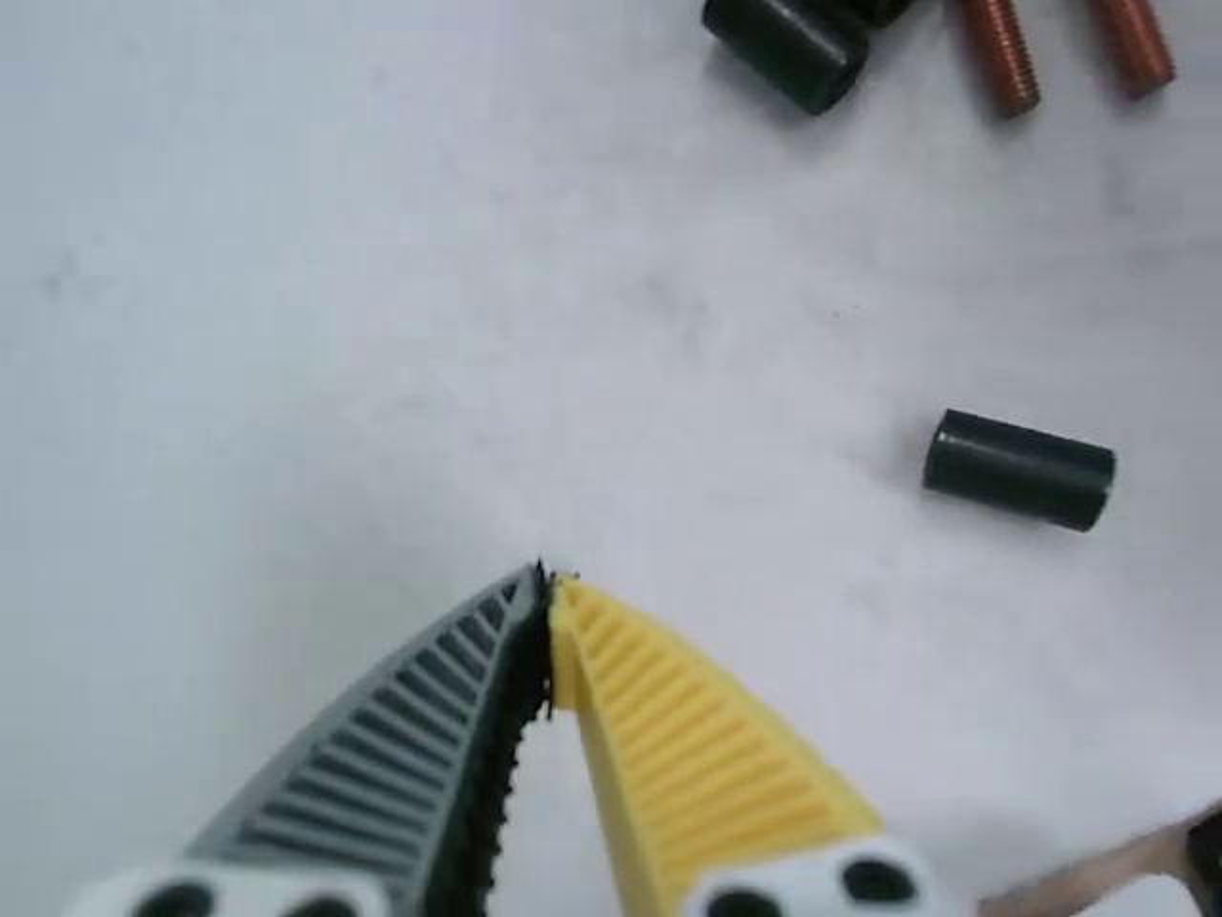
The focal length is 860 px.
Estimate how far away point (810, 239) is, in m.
0.197
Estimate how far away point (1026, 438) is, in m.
0.174
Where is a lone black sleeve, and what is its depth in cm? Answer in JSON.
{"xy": [1018, 469], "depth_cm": 17.3}
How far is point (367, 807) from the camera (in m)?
0.084
